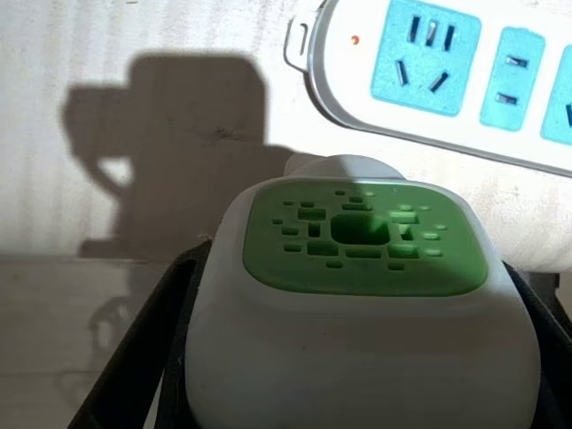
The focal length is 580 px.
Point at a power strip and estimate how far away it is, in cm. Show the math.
Position in the image: (445, 68)
Edge pixels: (501, 160), (535, 11)
Span in pixels = √((535 - 501)² + (160 - 11)²) = 153 px
Actual span ≈ 5.1 cm
Distance = focal length · actual span / span in pixels = 580 · 5.1 / 153 = 19.3 cm
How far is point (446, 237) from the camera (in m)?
0.090
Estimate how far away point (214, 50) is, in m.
0.216
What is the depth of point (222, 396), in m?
0.079
